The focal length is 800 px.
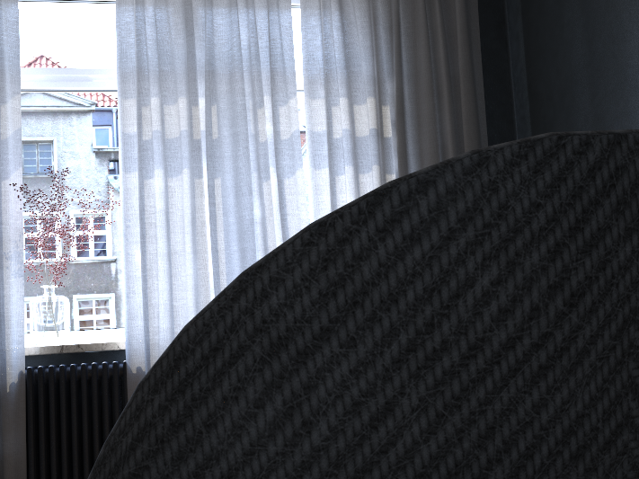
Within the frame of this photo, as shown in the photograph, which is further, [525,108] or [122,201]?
[525,108]

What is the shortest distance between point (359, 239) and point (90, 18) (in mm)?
4301

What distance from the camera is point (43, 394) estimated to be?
3.66 metres

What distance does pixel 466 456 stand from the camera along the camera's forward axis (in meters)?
0.35

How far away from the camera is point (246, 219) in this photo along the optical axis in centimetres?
381

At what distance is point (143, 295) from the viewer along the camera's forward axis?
3.71 metres

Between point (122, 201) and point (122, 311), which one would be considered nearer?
point (122, 201)

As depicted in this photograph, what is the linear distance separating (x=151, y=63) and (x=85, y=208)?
0.76m

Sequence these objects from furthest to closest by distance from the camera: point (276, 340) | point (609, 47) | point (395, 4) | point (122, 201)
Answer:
point (395, 4), point (122, 201), point (609, 47), point (276, 340)

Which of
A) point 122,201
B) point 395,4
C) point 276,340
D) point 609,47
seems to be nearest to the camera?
point 276,340

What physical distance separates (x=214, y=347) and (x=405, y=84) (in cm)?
383

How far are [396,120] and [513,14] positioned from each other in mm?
964

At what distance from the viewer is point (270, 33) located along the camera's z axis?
157 inches

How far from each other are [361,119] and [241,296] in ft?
12.1

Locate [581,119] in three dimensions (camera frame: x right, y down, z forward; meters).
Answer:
(1.19, -0.55, 3.55)

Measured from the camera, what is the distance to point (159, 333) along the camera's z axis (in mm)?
3731

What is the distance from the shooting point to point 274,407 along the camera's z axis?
1.17 feet

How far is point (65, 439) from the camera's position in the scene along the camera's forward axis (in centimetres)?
363

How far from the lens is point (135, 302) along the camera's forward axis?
373 cm

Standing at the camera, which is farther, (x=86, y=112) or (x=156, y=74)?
(x=86, y=112)

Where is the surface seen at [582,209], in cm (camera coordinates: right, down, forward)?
(12, -1, 36)

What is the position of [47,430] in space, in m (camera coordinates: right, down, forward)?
(-1.24, 0.88, 3.70)

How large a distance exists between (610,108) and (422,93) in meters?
1.05
